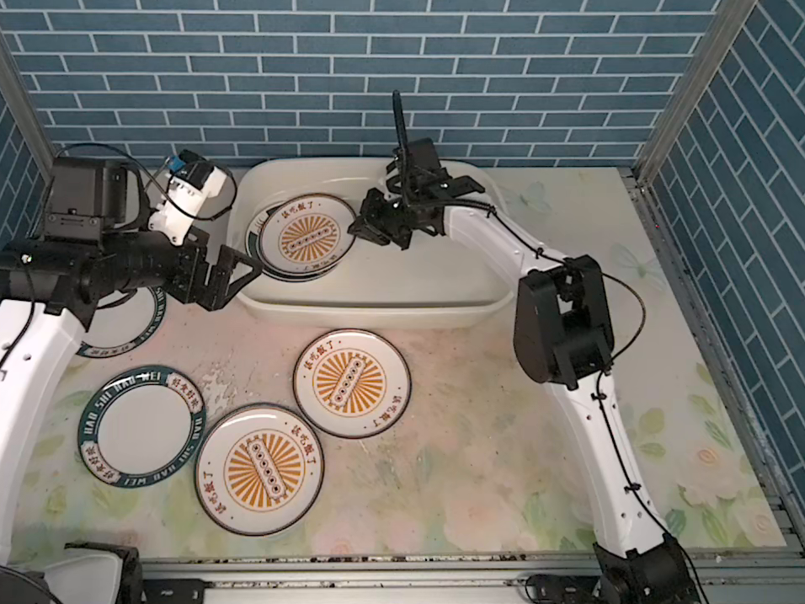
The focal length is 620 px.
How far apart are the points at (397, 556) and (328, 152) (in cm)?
72.9
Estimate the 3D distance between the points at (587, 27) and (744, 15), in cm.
23.6
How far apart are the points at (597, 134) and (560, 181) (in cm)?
11.3
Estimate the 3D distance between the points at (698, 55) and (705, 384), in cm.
54.9
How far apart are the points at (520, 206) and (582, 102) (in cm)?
22.2
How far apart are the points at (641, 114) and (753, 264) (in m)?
0.346
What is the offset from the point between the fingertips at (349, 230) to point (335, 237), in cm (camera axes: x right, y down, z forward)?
-2.3, 1.3, 1.0
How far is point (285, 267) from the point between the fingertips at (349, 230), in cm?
12.8
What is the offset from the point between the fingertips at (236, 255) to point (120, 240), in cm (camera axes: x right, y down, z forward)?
-9.2, -2.1, -13.0
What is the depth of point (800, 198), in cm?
86.9
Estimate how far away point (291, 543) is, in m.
0.808
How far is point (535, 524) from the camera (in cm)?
82.3
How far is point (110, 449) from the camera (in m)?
0.870
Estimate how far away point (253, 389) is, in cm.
94.2
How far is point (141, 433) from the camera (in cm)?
89.5
